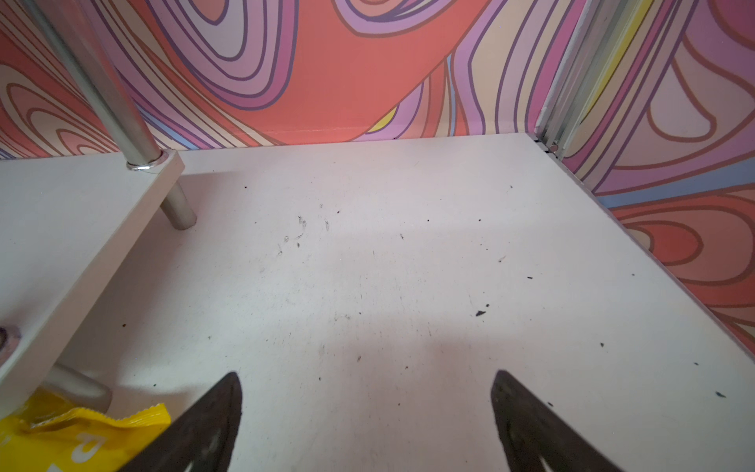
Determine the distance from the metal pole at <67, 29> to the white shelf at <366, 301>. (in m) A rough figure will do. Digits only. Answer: 0.25
